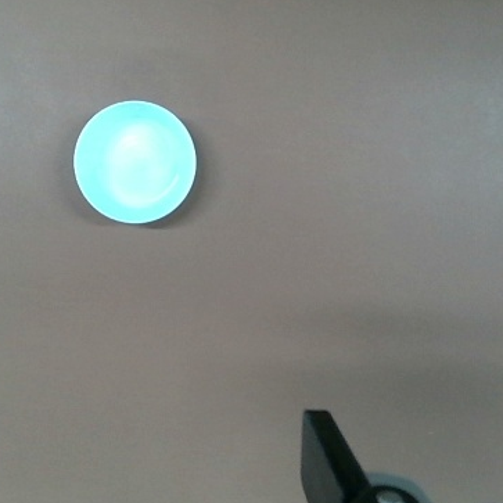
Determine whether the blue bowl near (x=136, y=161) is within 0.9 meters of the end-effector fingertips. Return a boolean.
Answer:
True
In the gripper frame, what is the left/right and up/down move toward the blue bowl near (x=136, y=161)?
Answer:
Left: 0.036 meters / up: 0.081 meters
